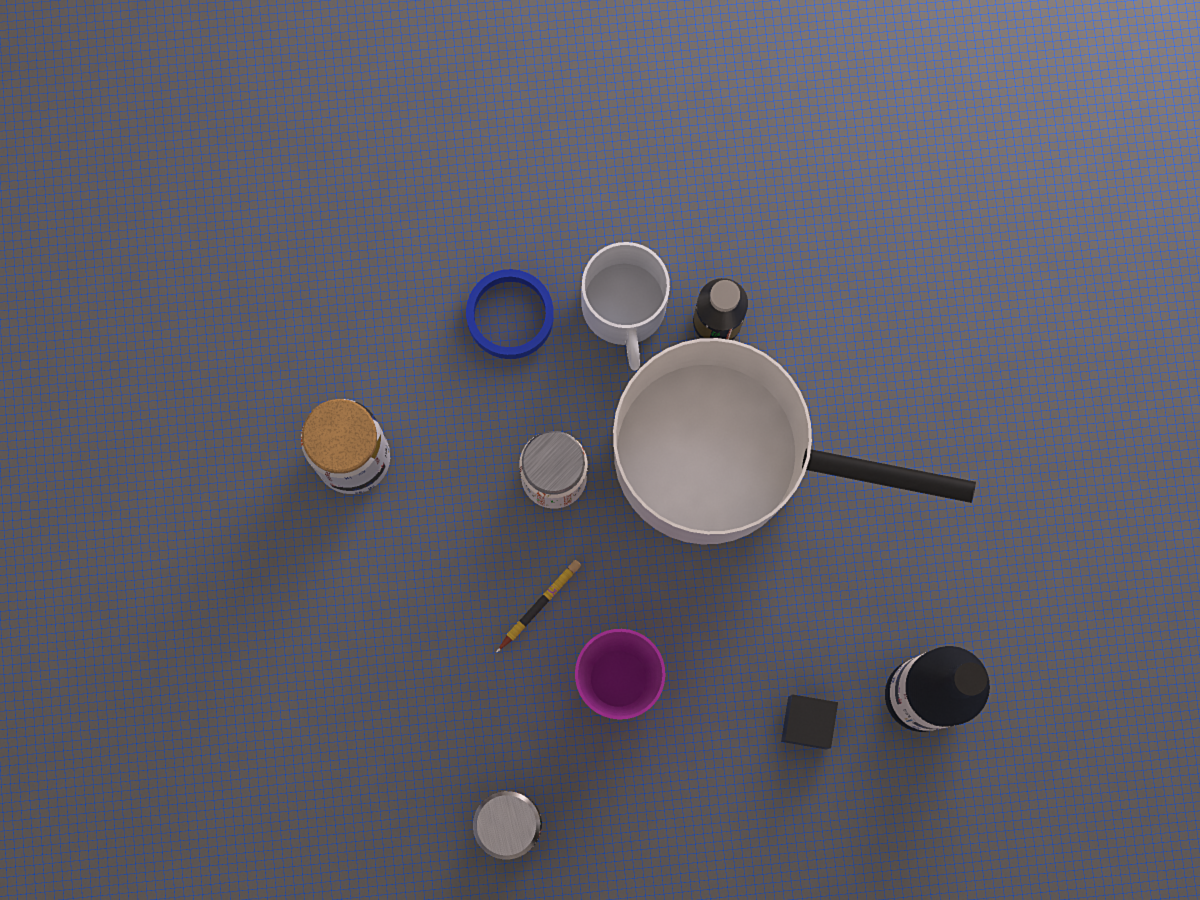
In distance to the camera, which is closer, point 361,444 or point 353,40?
point 361,444

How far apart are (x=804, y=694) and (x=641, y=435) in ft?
1.048

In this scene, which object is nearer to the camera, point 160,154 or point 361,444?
point 361,444

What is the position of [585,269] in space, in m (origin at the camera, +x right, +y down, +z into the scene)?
(-0.015, -0.186, 2.362)

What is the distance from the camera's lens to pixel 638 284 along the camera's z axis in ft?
8.019

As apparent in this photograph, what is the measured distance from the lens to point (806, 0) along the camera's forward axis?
2499 mm

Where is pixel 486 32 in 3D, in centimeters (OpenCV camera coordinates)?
(-12.3, -45.3, 249.0)

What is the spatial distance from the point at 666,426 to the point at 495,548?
0.221m

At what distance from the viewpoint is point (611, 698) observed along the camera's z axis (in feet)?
7.796

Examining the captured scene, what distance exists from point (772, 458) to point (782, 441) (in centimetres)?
2.1

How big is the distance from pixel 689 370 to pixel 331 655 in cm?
48.0

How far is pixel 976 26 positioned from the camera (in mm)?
2497

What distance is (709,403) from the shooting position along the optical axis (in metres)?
2.425

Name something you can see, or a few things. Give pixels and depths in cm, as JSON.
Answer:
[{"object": "pen", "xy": [540, 603], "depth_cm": 238.5}, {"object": "bottle", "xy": [720, 309], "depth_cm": 232.0}]

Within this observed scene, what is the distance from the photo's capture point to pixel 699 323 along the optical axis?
7.838ft

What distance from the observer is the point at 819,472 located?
231.1 centimetres

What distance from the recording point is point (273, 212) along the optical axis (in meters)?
2.456
